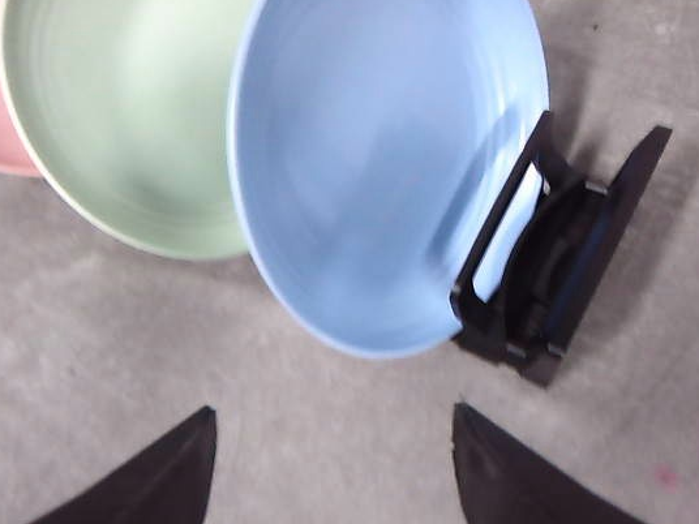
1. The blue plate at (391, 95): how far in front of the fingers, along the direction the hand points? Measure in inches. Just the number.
8.0
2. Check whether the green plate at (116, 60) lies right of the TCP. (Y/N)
N
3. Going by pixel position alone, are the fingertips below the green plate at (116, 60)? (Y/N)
Y
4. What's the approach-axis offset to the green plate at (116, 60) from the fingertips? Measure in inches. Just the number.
9.4
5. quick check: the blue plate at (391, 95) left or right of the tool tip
right
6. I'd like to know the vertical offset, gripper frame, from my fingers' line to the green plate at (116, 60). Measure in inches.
up by 2.7
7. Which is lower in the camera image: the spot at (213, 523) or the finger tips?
the spot at (213, 523)
